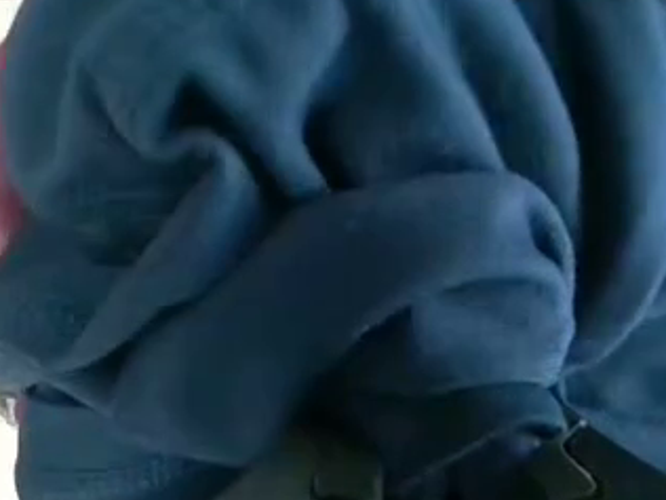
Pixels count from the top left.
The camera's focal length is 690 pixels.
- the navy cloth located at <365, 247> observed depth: 8.8 cm.
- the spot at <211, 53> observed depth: 9.7 cm.
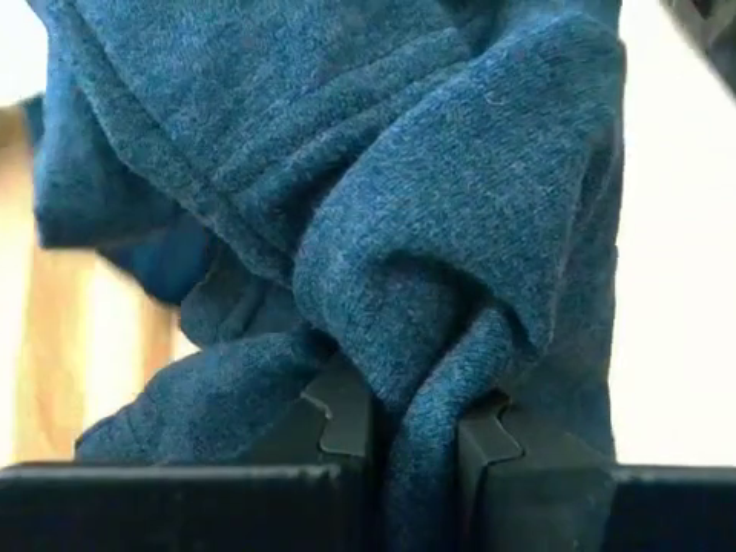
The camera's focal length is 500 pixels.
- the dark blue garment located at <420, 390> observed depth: 7.8 cm.
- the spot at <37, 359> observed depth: 28.7 cm.
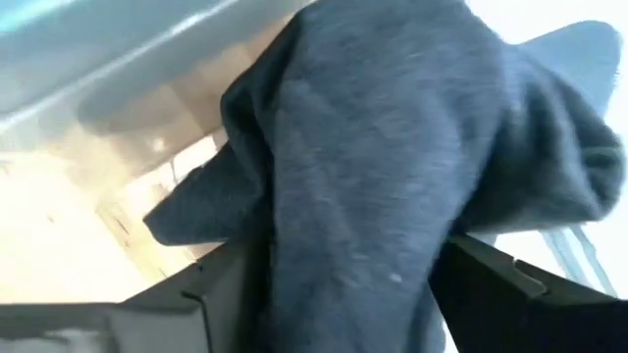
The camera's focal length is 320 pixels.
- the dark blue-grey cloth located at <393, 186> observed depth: 7.4 cm.
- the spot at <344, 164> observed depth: 7.6 cm.
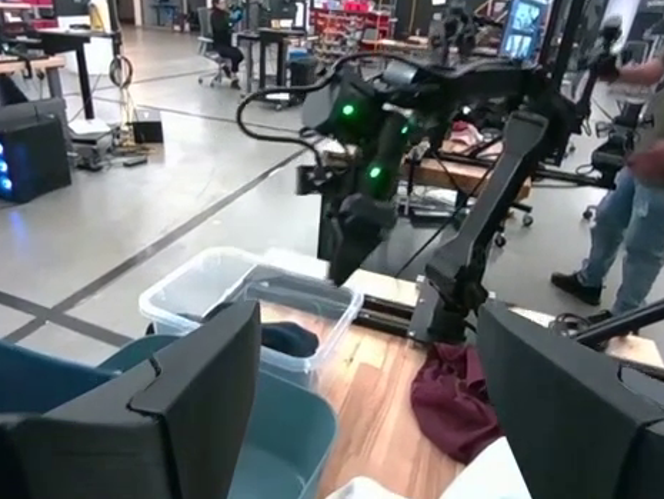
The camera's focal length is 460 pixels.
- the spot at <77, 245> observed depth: 294.6 cm.
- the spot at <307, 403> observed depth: 52.8 cm.
